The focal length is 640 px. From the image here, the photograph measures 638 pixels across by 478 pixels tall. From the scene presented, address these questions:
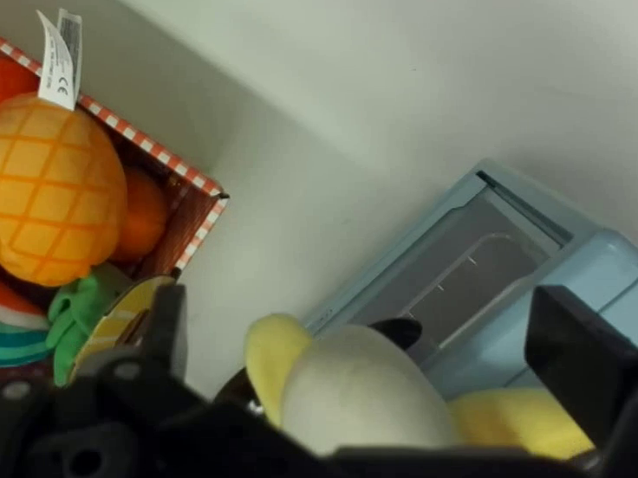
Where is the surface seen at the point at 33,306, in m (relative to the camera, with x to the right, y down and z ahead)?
(-0.164, 0.039, 0.348)

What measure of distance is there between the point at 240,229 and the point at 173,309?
287mm

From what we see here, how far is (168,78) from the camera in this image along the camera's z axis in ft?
1.310

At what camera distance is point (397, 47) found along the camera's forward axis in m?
0.391

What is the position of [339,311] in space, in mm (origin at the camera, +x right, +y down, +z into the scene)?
(12, 44, 394)

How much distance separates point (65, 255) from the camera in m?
0.299

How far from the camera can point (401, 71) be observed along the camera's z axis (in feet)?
1.296

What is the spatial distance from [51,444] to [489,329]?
15.5 cm

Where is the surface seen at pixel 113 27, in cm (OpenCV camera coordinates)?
(-13.1, -13.6, 39.2)

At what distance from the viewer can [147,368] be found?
113 millimetres

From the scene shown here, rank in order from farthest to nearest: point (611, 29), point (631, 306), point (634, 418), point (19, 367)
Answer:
point (611, 29), point (19, 367), point (631, 306), point (634, 418)

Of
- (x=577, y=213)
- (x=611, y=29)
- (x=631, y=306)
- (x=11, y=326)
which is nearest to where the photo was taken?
(x=631, y=306)

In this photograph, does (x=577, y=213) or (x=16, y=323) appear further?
(x=16, y=323)

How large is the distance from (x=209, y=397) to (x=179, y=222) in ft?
0.488

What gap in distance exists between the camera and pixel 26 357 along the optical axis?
1.106ft

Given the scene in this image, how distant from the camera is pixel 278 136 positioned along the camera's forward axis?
407 mm

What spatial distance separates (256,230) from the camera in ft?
1.389

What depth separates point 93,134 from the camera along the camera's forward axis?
0.301 meters

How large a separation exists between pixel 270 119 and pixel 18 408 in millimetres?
325

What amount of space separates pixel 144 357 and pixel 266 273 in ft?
1.028

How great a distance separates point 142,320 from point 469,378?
164mm

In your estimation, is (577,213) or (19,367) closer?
(577,213)

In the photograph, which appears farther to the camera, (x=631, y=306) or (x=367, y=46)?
(x=367, y=46)
